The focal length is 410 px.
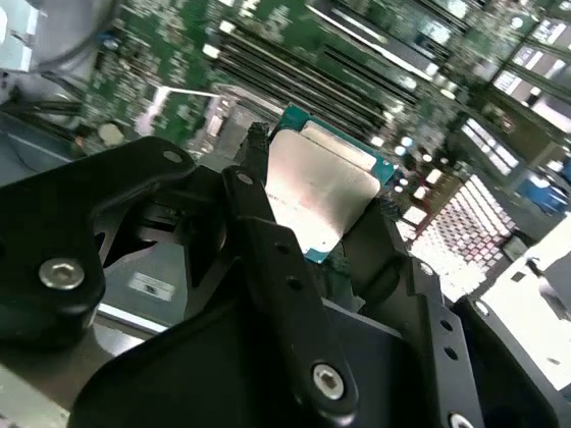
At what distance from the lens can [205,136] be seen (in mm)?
343

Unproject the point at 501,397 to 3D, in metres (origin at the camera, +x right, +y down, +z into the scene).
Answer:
(0.048, 0.041, 0.090)

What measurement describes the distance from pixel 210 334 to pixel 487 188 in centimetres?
28.6

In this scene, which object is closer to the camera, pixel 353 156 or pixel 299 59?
pixel 353 156

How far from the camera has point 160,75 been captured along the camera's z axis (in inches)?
12.84

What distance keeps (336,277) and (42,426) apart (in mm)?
375

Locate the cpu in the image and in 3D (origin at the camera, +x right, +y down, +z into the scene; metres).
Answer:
[321,188], at (0.013, -0.009, 0.145)

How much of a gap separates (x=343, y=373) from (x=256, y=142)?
0.089 m

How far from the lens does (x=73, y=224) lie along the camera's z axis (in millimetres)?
73

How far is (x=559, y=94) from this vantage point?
248 millimetres

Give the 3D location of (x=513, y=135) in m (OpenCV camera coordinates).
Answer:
(0.152, -0.053, 0.268)

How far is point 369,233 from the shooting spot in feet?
0.464

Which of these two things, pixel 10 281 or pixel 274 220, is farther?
pixel 274 220

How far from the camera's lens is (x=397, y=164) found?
14.17 inches

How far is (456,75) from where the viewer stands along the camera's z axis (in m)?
0.319

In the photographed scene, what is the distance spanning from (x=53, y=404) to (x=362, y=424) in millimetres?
46

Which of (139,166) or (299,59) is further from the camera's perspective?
(299,59)

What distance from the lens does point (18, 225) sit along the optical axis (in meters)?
0.067
